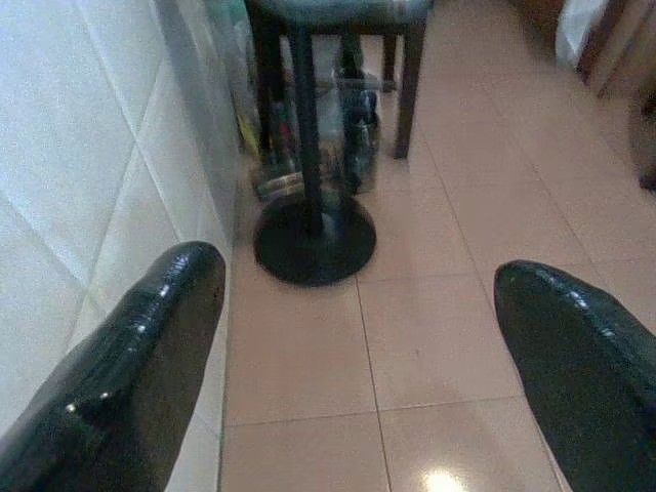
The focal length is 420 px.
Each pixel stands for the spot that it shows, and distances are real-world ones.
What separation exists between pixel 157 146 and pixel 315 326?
0.492 m

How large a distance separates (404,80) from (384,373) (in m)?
0.647

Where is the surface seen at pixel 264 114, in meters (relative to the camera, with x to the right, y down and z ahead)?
(-0.157, -0.309, 0.985)

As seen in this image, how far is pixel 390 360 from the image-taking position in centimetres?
80.8

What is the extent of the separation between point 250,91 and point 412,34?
1.339 feet

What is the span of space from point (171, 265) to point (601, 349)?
77 mm

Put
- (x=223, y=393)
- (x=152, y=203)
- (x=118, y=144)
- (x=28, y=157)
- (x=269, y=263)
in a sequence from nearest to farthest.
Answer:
(x=28, y=157) → (x=118, y=144) → (x=152, y=203) → (x=223, y=393) → (x=269, y=263)

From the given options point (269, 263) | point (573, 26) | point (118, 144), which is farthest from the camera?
point (573, 26)

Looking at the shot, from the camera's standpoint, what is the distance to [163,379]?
6.8 centimetres

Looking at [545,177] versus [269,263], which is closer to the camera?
[269,263]

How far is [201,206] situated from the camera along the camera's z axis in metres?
0.660

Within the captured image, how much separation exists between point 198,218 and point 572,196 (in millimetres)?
902

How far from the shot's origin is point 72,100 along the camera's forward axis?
30.4cm

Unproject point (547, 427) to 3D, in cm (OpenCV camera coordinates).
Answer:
(4.2, 3.5, 8.0)

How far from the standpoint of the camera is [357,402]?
762 millimetres

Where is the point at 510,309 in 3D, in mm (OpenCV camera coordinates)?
(41, 14, 94)

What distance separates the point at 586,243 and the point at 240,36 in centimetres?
92.5

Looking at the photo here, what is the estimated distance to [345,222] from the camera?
37.54 inches

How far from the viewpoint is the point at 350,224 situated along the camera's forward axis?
952mm

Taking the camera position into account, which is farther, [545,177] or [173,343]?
[545,177]

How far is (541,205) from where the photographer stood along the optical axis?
102.0 centimetres

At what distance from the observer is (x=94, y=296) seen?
0.318 metres

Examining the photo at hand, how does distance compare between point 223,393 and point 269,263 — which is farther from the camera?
point 269,263
